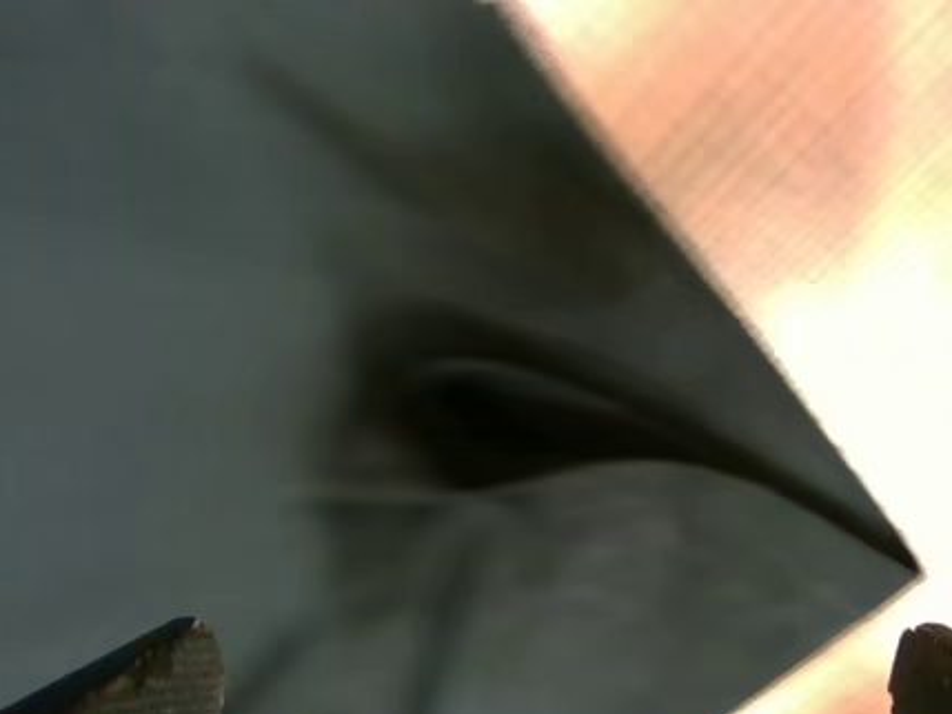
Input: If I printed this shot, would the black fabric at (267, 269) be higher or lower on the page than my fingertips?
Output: In the shot, the black fabric at (267, 269) appears higher than the fingertips.
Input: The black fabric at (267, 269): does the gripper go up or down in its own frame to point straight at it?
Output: Go up.
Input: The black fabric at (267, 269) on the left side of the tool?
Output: Yes
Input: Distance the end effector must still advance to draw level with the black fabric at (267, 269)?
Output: 8.4 centimetres along the approach axis.
